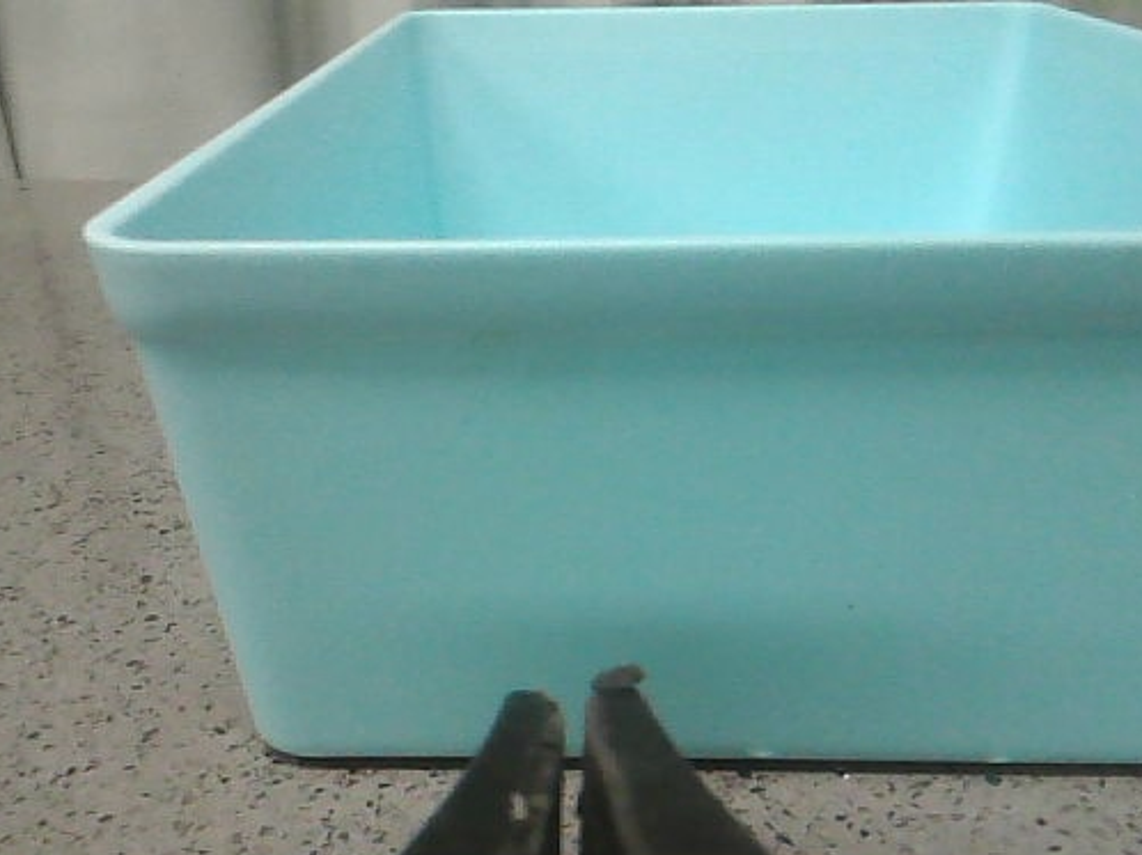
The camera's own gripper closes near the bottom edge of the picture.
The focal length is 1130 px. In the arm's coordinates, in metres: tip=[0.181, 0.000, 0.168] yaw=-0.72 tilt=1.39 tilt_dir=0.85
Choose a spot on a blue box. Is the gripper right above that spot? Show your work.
Blue box: pixel (824, 365)
Where the gripper would land: below the image
Offset right in the image: about 0.037 m
Offset up in the image: about 0.067 m
Image right, in the arm's axes = (cos(yaw), sin(yaw)) = (cos(-0.72), sin(-0.72)) = (0.752, -0.659)
Image up, in the arm's axes = (-sin(yaw), cos(yaw)) = (0.659, 0.752)
Move = offset right * image right + offset up * image up = 0.037 * (0.752, -0.659) + 0.067 * (0.659, 0.752) = (0.072, 0.026) m
Goal = tip + move = (0.181, 0.000) + (0.072, 0.026) = (0.253, 0.026) m
Distance to move = sqrt(0.072^2 + 0.026^2) = 0.077 m
Lined up (within 0.02 m)? 0.077 >= 0.02, so no
